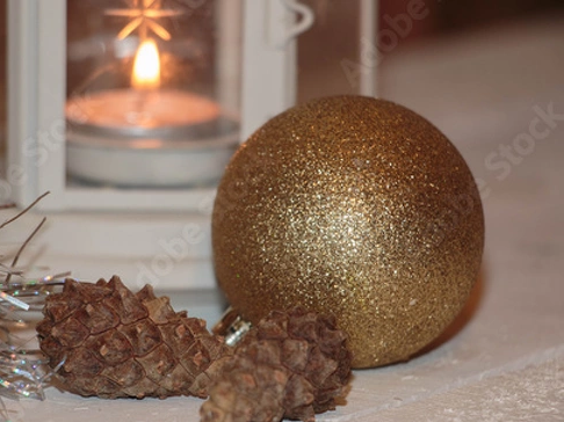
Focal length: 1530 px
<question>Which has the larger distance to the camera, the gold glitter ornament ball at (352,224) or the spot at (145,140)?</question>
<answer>The spot at (145,140).</answer>
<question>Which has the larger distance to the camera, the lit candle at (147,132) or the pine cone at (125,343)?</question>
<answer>The lit candle.</answer>
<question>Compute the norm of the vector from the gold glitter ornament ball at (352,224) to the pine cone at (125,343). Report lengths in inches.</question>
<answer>Roughly 2.1 inches.</answer>
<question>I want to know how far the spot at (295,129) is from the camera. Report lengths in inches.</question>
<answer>Roughly 12.8 inches.</answer>
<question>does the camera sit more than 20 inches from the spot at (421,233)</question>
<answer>No.</answer>
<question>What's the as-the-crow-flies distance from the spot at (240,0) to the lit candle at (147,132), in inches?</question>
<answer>Roughly 1.6 inches.</answer>
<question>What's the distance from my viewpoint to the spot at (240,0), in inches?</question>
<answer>Roughly 14.2 inches.</answer>
